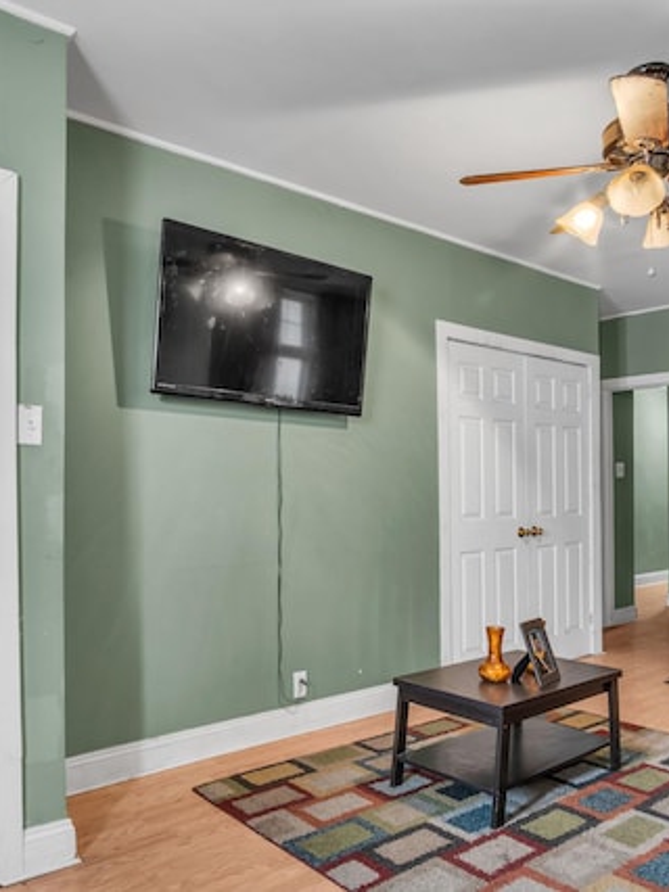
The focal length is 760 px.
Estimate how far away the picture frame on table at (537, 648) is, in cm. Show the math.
Opposite edges: (529, 619), (549, 685)
Real size ≈ 26.3 cm
Size in the image = √((549 - 529)² + (685 - 619)²) = 69 px
Distance from the camera = focal length × real size / size in the image = 760 × 26.3 / 69 = 289.7 cm
